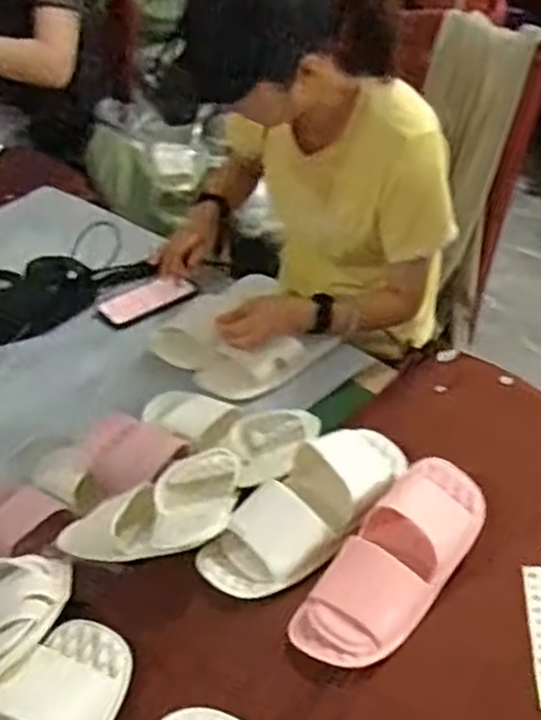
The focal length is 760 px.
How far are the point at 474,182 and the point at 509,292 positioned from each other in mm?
963

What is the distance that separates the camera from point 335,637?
654mm

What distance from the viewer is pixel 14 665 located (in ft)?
2.037

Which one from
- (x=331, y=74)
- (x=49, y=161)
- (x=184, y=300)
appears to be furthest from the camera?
(x=49, y=161)

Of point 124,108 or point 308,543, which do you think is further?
point 124,108

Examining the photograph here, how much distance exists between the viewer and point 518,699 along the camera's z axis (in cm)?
62.2

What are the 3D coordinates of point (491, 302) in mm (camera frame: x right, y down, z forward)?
(666, -156, 2323)

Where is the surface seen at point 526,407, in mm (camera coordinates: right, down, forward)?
(314, 61, 919)

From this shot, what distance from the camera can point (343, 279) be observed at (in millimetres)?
1254

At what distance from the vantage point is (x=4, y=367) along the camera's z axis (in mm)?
1212

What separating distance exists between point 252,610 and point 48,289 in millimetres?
763

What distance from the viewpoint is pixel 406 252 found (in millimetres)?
1163

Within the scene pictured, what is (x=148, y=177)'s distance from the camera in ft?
5.548

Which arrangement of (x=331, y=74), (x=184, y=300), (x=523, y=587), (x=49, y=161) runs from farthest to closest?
(x=49, y=161) > (x=184, y=300) > (x=331, y=74) > (x=523, y=587)

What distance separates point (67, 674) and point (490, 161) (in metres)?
1.170

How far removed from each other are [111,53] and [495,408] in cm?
137.8

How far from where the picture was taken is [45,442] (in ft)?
3.516

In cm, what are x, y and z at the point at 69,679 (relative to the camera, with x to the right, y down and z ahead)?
(-17.3, 27.4, 61.6)

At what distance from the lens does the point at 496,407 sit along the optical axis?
0.925 metres

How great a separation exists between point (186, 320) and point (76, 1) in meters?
0.898

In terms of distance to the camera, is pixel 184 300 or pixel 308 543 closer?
pixel 308 543

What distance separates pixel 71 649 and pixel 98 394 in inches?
21.57

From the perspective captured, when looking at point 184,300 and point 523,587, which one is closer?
point 523,587
